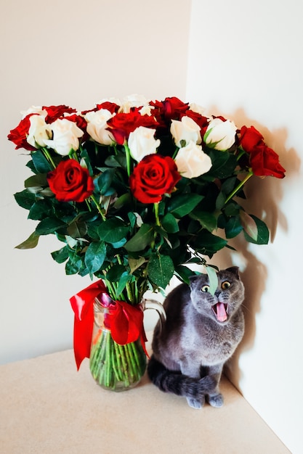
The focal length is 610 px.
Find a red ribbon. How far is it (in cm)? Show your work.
Position in the image: (116, 320)
Opposite edges: (75, 318), (142, 323)
Size in the image = sqrt((142 - 75)**2 + (323 - 318)**2) = 67 px
Physical size ~ 15.5 cm
Depth = focal length * physical size / size in the image = 610 * 15.5 / 67 = 141.1 cm
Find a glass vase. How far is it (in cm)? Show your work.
Position in the image: (115, 355)
Opposite edges: (111, 307), (117, 391)
Size in the image = sqrt((117 - 111)**2 + (391 - 307)**2) = 84 px
Physical size ~ 20.1 cm
Depth = focal length * physical size / size in the image = 610 * 20.1 / 84 = 146.0 cm
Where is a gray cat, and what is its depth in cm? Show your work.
Position in the image: (198, 337)
Opposite edges: (178, 394), (221, 270)
Size in the image = sqrt((221 - 178)**2 + (394 - 270)**2) = 131 px
Physical size ~ 30.7 cm
Depth = focal length * physical size / size in the image = 610 * 30.7 / 131 = 143.0 cm
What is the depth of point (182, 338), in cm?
142.6
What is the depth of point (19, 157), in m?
1.447
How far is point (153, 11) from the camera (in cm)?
147.5
